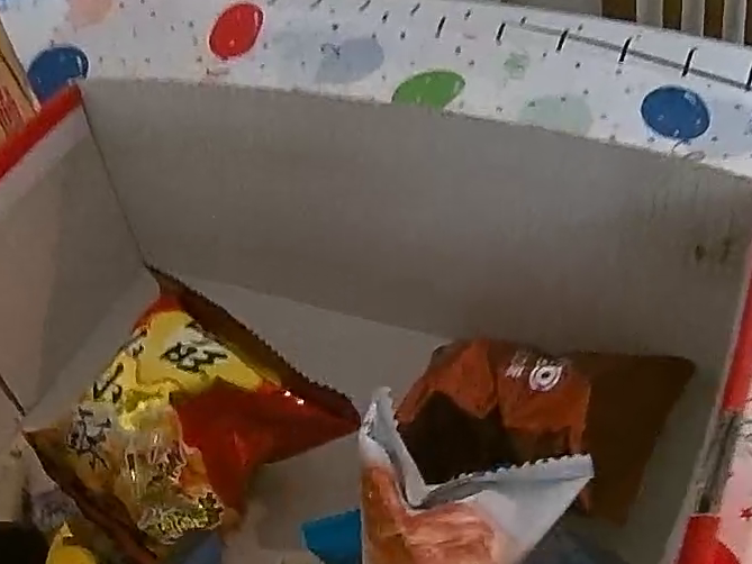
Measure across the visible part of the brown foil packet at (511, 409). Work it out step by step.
True span ~ 8.1 cm
Edges: (412, 387), (654, 442)
Span in the image = sqrt((654 - 412)**2 + (442 - 387)**2) = 248 px
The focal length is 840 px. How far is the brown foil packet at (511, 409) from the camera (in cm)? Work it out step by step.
Distance = focal length * true span / span in the image = 840 * 8.1 / 248 = 27.4 cm
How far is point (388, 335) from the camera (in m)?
0.346
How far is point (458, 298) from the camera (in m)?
0.320
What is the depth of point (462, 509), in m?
0.187
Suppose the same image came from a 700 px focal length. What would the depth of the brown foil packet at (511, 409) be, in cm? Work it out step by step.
Distance = focal length * true span / span in the image = 700 * 8.1 / 248 = 22.9 cm
